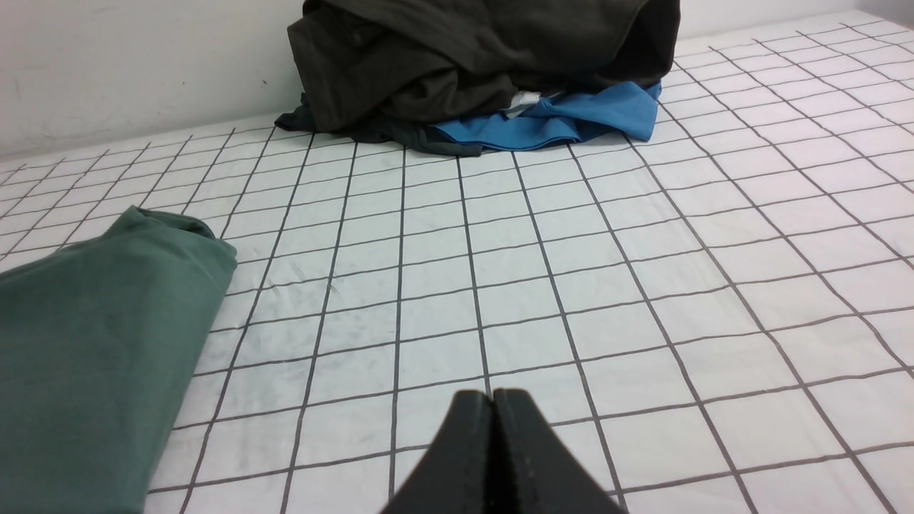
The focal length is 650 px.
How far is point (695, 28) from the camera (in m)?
0.75
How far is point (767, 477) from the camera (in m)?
0.27
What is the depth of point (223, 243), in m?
0.45
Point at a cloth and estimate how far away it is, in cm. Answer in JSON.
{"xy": [573, 118], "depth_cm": 56.3}
